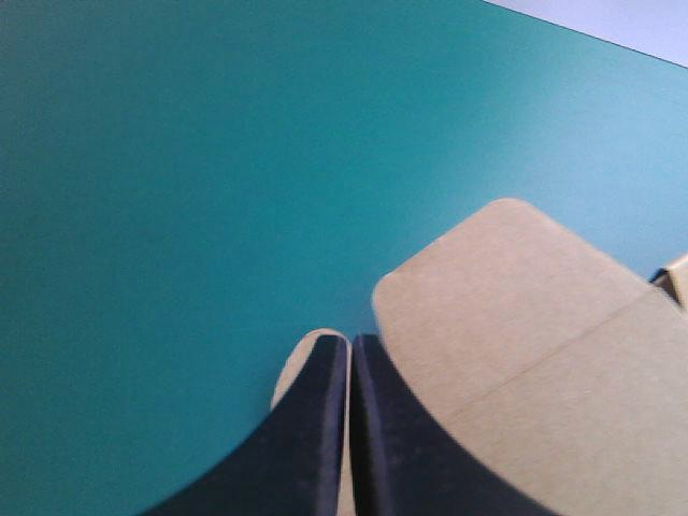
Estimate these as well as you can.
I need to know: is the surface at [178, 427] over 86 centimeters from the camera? no
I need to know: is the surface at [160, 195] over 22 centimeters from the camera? yes
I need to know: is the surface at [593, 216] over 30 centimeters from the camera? yes
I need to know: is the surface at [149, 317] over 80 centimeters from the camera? no
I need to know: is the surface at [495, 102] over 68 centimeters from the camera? no
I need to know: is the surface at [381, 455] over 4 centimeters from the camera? yes
